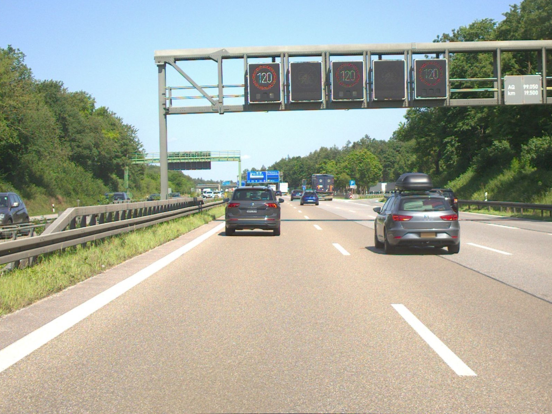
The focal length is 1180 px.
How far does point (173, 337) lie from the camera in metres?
12.0

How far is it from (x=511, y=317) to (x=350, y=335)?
259 cm

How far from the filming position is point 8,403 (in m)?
8.36

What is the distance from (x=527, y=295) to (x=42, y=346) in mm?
7807

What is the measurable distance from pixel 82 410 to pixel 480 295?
31.6 ft

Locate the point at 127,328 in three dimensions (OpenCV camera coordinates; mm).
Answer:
(-1591, 1301, 12723)

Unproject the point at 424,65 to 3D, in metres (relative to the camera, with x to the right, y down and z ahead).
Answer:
(6.73, -6.36, 53.44)

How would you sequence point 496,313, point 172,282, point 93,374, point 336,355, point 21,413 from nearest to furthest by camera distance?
point 21,413 → point 93,374 → point 336,355 → point 496,313 → point 172,282

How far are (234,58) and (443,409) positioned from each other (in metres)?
47.9

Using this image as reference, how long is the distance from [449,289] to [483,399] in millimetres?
8971

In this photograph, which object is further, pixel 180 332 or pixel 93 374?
pixel 180 332

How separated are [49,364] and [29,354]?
744 millimetres

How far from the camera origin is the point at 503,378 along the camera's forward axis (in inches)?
372

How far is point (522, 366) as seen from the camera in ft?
33.0

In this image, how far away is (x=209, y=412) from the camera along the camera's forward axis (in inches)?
314

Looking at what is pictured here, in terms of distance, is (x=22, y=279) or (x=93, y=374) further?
(x=22, y=279)

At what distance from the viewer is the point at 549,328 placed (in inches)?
502

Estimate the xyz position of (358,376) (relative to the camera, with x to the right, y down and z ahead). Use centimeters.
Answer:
(67, 136, 959)

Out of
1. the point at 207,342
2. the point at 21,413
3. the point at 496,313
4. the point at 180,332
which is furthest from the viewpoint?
the point at 496,313

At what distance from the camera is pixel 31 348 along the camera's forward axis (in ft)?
36.6

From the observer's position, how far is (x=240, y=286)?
18263 mm

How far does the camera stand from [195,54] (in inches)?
2146

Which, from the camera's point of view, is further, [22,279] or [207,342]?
[22,279]
